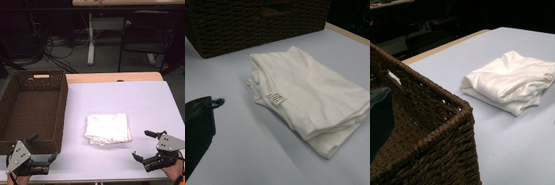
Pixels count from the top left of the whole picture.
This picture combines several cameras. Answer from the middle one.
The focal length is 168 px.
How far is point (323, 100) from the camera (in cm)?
22.5
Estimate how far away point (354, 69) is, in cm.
35.9
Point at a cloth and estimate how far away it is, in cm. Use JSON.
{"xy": [310, 92], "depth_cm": 23.1}
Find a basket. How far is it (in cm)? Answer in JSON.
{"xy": [249, 23], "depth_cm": 36.5}
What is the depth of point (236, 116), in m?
0.242
